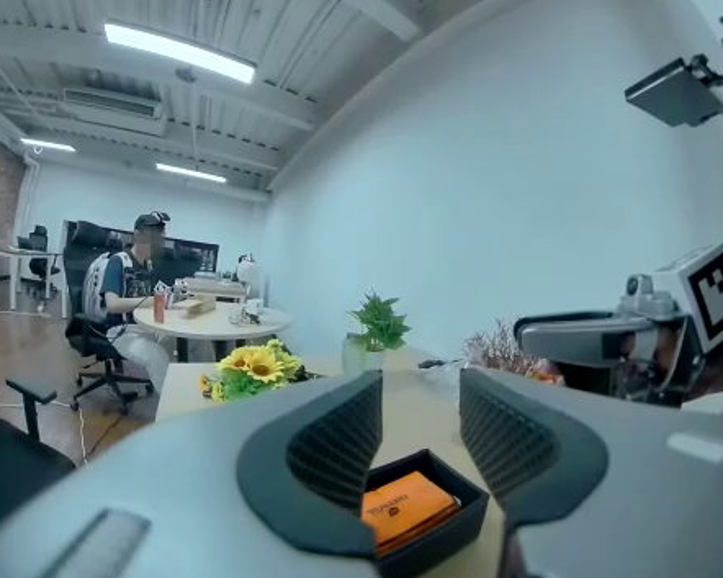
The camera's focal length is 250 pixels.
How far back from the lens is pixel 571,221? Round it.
Approx. 63 cm

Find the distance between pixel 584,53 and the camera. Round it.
Approx. 44 cm

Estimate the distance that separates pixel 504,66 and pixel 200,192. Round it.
Approx. 541 cm

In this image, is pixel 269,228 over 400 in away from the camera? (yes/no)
No

